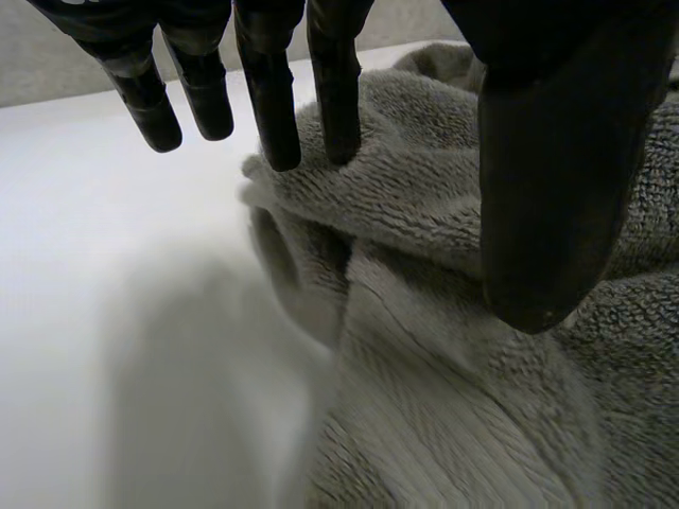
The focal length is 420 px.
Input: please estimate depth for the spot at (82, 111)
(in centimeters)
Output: Somewhere near 53.5 cm.
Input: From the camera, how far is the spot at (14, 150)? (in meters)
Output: Around 0.428 m.
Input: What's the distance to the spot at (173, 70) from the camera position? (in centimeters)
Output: The spot at (173, 70) sits about 66.0 cm away.
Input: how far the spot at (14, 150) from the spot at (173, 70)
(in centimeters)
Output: I'd say 30.7 cm.
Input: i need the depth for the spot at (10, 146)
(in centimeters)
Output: Depth: 43.4 cm.
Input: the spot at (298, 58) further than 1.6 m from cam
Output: no
